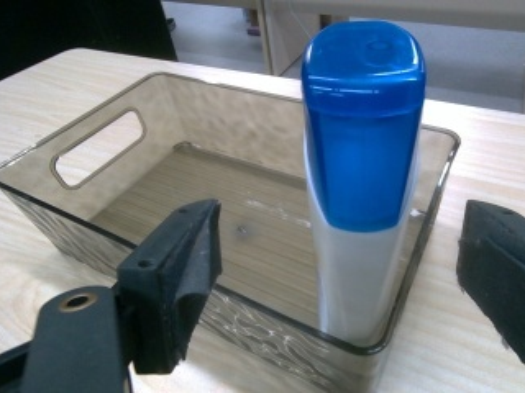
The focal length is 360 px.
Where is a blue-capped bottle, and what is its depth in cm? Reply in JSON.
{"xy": [363, 66], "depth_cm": 8.8}
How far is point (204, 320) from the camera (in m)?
0.208
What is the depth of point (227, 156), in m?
0.349
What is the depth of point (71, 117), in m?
0.429
